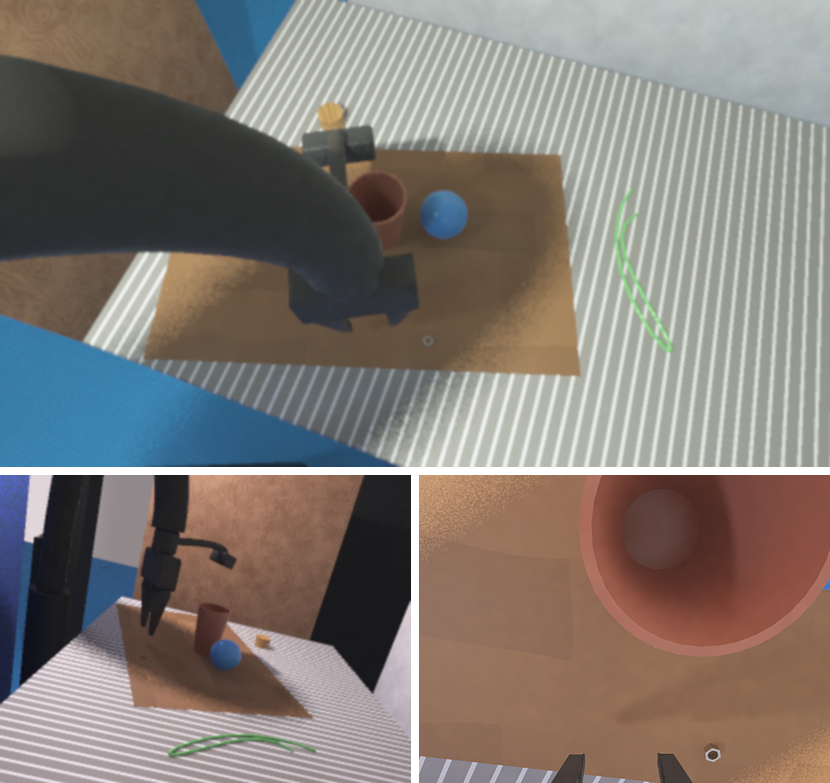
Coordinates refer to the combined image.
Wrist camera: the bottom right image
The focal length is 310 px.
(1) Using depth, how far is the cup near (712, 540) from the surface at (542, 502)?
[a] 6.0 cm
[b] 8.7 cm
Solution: [b]
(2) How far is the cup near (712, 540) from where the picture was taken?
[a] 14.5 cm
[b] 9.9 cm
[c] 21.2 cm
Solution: [a]
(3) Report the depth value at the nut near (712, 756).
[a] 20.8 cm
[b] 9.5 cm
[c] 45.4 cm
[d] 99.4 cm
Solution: [a]
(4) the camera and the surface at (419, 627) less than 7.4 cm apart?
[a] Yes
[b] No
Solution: [b]
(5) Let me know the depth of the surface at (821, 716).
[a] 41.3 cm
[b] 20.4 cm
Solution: [b]
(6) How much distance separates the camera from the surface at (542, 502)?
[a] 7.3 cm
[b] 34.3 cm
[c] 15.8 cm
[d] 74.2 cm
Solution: [c]
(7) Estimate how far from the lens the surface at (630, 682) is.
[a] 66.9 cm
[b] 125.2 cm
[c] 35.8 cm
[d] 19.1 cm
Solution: [d]
